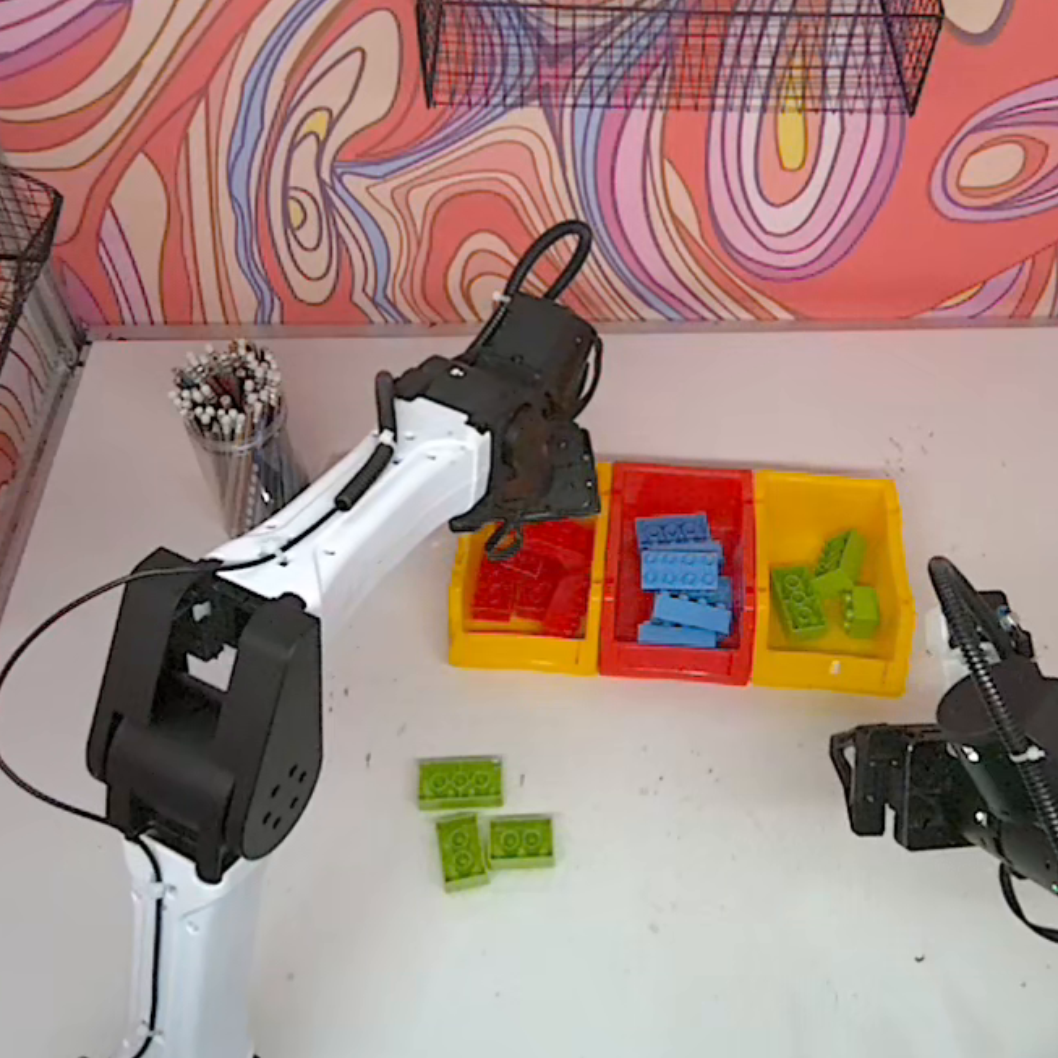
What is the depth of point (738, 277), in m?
1.26
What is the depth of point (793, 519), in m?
1.02
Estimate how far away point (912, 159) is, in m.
1.15
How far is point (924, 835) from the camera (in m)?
0.68
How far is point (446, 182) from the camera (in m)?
1.15
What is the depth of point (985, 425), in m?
1.17
